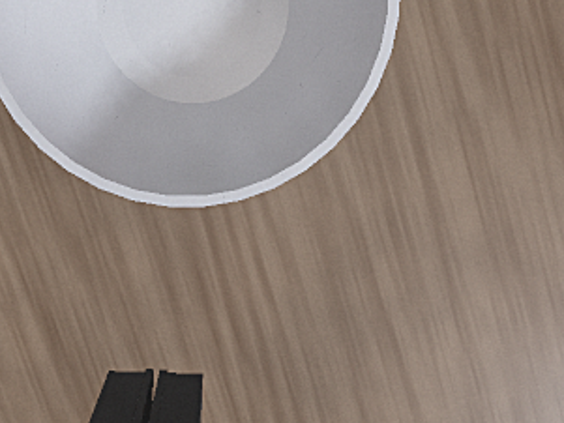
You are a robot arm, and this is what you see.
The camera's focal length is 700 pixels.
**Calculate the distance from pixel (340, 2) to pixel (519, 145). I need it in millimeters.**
Around 78 millimeters, point to point.

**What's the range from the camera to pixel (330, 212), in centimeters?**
Roughly 23.4 centimeters from the viewpoint.

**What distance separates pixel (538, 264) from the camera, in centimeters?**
Looks like 24.3 centimeters.

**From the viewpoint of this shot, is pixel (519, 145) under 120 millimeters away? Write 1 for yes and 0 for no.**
0

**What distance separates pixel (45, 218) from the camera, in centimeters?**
Roughly 22.8 centimeters from the viewpoint.

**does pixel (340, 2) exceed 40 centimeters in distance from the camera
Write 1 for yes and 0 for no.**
0

